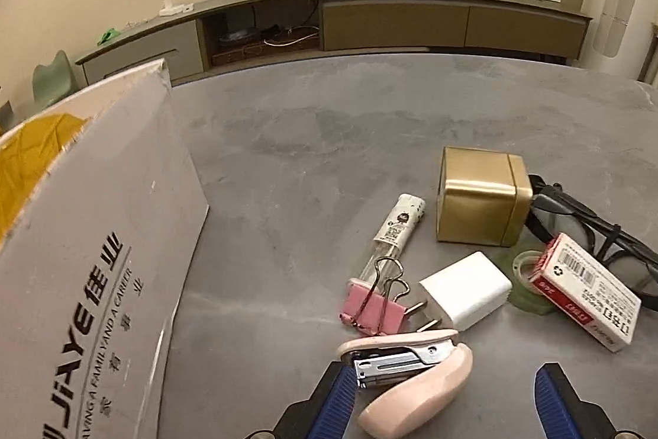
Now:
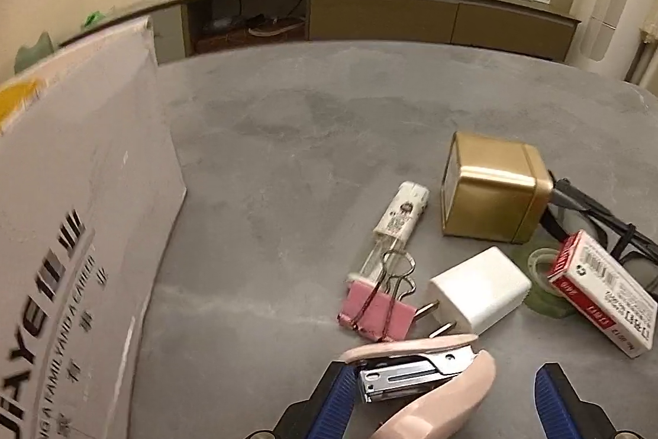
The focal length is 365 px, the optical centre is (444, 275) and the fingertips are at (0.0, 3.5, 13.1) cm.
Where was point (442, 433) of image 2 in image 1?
[425, 415]
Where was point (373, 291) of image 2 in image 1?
[368, 293]
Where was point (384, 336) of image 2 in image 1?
[379, 332]
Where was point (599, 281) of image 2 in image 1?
[577, 280]
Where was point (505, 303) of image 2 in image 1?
[487, 302]
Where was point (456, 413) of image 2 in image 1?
[436, 397]
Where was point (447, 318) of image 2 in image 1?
[433, 315]
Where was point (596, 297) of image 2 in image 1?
[573, 295]
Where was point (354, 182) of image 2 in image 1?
[358, 195]
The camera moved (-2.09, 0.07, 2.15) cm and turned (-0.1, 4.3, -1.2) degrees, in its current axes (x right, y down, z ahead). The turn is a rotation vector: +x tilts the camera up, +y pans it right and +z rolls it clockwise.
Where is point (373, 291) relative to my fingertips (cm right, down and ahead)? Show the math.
In image 1: (368, 293)
Lens distortion: small
Without the rotation = (368, 293) rotated by (0.1, -4.3, 1.2) degrees = (339, 291)
Shift in x = 339 − 373 = -34 px
Pixels from centre = 339 − 444 = -105 px
Depth = (focal length × move right − pixels from centre × move ahead) / shift = (365 × (-2.09) − (-105) × 2.15) / (-34) = (-762.85 − (-225.75)) / (-34) = -537.1 / (-34) = 15.8 cm
Right of the camera = (x − centre x) × depth / focal length = (373 − 444) × 15.8 / 365 = -3.1 cm
Down from the camera = (y − centre y) × depth / focal length = (291 − 275) × 15.8 / 365 = 0.7 cm
From the fingertips = (right, down, depth) − fingertips = (-3.1, 0.7, 15.8) − (0.0, 3.5, 13.1) = (-3.1, -2.8, 2.7) cm
Between the fingers? no
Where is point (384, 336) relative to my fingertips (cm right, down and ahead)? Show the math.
In image 1: (379, 332)
Lens distortion: small
Without the rotation = (379, 332) rotated by (0.1, -4.3, 1.2) degrees = (349, 331)
Shift in x = 349 − 384 = -35 px
Pixels from centre = 349 − 444 = -95 px
Depth = (focal length × move right − pixels from centre × move ahead) / shift = (365 × (-2.09) − (-95) × 2.15) / (-35) = (-762.85 − (-204.25)) / (-35) = -558.6 / (-35) = 16.0 cm
Right of the camera = (x − centre x) × depth / focal length = (384 − 444) × 16.0 / 365 = -2.6 cm
Down from the camera = (y − centre y) × depth / focal length = (336 − 275) × 16.0 / 365 = 2.7 cm
From the fingertips = (right, down, depth) − fingertips = (-2.6, 2.7, 16.0) − (0.0, 3.5, 13.1) = (-2.6, -0.8, 2.9) cm
Between the fingers? no
